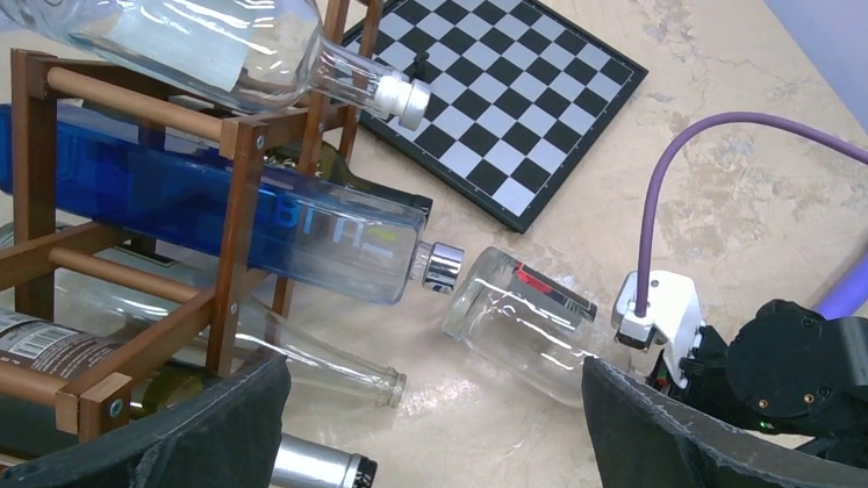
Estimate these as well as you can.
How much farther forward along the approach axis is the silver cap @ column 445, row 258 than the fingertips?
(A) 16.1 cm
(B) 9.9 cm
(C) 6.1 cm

(A) 16.1 cm

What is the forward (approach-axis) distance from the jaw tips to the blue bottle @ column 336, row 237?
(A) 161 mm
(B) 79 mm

(A) 161 mm

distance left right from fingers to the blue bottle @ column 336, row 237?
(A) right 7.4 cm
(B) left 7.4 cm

(B) left 7.4 cm

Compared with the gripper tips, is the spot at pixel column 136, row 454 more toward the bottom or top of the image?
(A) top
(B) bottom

(B) bottom

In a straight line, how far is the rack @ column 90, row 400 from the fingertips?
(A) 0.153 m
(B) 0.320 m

(A) 0.153 m

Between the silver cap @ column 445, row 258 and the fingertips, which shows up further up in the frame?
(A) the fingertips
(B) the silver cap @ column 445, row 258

(B) the silver cap @ column 445, row 258

